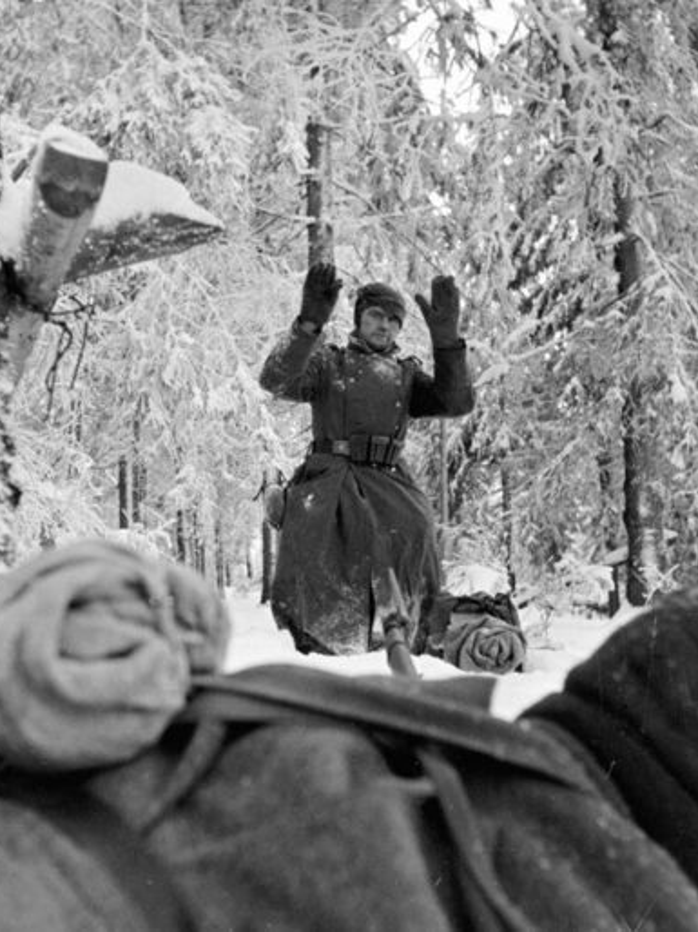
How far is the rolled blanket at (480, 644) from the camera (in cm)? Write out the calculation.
Edge pixels: (444, 644), (526, 644)
True size ≈ 38.3 cm
Apparent size = 526 - 444 = 82 px
Focal length ≈ 890 px
Depth = focal length · true size / apparent size = 890 · 38.3 / 82 = 415.7 cm
